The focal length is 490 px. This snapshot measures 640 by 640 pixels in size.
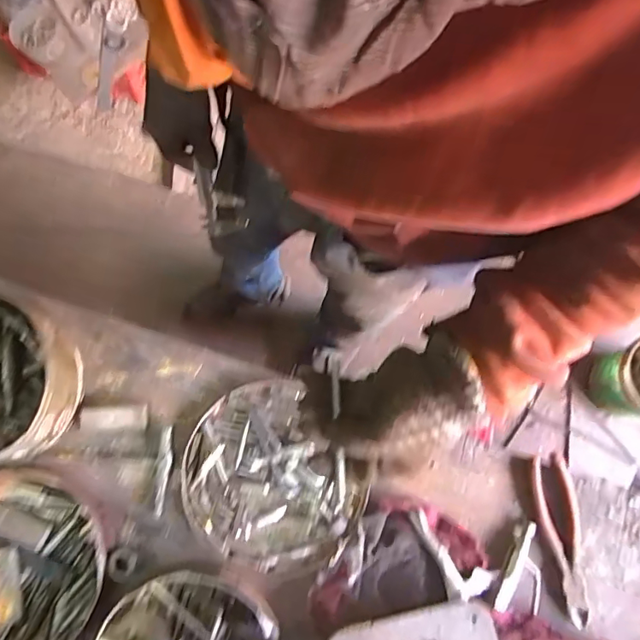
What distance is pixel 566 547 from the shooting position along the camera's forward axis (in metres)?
0.525

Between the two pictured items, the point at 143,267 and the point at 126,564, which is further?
the point at 143,267

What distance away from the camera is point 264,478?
0.528 m

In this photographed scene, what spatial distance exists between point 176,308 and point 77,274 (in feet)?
0.851

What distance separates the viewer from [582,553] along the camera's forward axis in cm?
52.9

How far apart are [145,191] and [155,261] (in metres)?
0.230

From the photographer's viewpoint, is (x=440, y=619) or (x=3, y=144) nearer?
(x=440, y=619)

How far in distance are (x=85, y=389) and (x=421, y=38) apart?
1.669 ft

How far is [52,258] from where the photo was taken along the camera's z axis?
3.915 feet

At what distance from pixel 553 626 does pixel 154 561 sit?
42.7 cm

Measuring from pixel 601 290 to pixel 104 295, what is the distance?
1.116m

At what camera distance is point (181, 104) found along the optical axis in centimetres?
58.3

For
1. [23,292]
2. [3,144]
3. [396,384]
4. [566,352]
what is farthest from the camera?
[3,144]

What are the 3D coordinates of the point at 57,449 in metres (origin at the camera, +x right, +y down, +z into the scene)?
(-0.303, 0.149, 0.518)

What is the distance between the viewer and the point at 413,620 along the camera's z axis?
1.549ft

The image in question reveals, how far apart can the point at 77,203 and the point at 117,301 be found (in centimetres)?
32.6

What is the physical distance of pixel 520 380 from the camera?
36.9cm

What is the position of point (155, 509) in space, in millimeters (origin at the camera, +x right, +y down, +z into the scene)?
(-185, 212, 506)

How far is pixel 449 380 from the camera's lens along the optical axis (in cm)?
38.1

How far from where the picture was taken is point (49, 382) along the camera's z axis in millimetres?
470

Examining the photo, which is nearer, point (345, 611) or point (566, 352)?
point (566, 352)

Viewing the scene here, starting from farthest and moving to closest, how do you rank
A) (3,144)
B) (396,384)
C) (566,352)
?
(3,144)
(396,384)
(566,352)

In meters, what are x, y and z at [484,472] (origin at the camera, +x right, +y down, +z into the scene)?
(0.182, 0.174, 0.558)
